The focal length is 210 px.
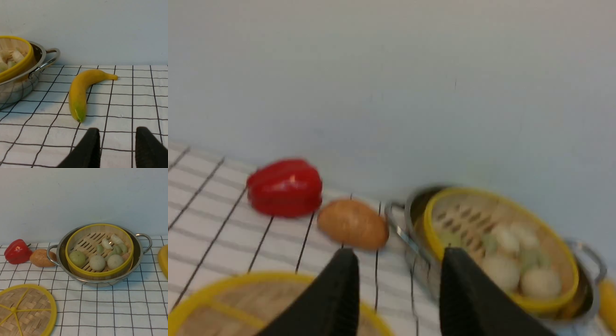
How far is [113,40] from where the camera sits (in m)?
0.542

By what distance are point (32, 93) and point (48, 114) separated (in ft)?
0.284

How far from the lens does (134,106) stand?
41.1 cm

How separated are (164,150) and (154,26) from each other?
469 mm

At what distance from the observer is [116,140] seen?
34.0 centimetres

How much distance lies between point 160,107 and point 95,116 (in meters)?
0.128

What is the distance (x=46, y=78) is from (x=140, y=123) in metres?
0.271

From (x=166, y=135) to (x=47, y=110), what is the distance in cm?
22.9

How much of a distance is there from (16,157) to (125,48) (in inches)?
14.24

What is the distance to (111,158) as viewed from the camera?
310 millimetres

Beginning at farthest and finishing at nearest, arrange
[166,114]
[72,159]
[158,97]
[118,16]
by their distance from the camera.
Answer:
[118,16]
[158,97]
[166,114]
[72,159]

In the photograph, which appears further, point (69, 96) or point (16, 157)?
point (69, 96)

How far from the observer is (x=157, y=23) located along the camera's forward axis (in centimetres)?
49.6

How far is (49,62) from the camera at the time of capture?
17.39 inches

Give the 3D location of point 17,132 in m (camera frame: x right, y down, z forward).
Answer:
(-0.114, 0.084, 0.382)

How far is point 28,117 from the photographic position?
416 millimetres

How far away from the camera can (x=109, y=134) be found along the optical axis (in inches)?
13.82

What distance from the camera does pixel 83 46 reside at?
56.8 centimetres

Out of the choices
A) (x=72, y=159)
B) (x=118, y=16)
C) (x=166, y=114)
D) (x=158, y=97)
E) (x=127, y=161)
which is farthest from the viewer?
(x=118, y=16)

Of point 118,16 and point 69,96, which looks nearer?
point 69,96

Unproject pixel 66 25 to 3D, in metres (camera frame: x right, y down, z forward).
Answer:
(-0.043, -0.146, 0.544)

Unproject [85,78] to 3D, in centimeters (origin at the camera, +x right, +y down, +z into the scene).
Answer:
(0.3, -1.1, 46.4)

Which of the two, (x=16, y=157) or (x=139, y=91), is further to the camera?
(x=139, y=91)
